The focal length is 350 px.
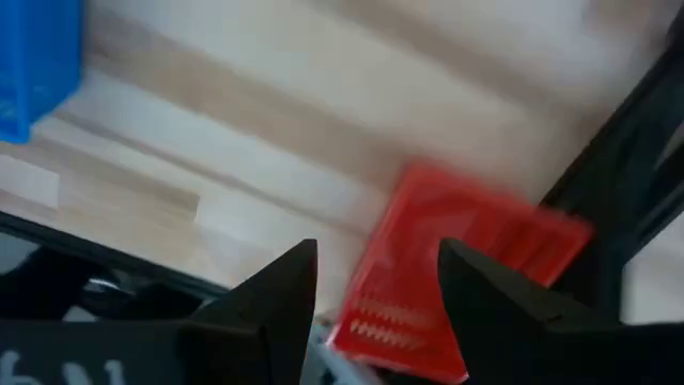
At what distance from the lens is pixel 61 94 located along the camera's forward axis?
0.206 meters

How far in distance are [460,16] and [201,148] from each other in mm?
188

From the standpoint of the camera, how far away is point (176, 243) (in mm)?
286

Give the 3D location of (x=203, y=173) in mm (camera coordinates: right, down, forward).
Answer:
(-104, -15, 254)

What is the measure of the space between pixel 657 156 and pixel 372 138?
16.7 cm

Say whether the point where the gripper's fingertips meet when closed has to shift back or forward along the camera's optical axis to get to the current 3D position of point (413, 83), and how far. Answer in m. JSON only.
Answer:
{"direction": "forward", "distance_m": 0.105}

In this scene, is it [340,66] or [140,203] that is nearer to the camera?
[340,66]

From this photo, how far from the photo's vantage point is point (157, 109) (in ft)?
0.768

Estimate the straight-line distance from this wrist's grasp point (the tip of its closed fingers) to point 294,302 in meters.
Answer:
0.043

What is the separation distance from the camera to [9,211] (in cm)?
28.4

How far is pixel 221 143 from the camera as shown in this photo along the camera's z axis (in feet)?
0.794

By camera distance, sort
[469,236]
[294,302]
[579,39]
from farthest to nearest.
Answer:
1. [469,236]
2. [579,39]
3. [294,302]

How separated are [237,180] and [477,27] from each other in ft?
0.610

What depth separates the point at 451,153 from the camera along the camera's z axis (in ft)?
0.765

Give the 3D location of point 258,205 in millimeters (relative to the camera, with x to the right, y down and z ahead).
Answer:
(-66, 9, 263)

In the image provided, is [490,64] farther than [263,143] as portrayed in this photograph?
No

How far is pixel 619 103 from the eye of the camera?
8.25 inches

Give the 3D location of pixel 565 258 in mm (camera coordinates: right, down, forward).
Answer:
(131, 38, 203)

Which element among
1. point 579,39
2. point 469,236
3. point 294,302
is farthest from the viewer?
point 469,236

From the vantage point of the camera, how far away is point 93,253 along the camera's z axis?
11.53 inches

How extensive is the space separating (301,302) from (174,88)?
8.00 inches

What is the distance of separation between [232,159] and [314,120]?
0.068m

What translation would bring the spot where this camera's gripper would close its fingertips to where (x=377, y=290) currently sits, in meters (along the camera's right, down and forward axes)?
(0.014, 0.054, 0.150)

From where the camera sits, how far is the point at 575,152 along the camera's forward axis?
226 mm

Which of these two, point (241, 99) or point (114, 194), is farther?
point (114, 194)

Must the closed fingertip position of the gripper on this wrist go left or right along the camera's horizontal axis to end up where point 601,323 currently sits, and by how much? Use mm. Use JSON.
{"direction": "right", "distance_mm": 34}
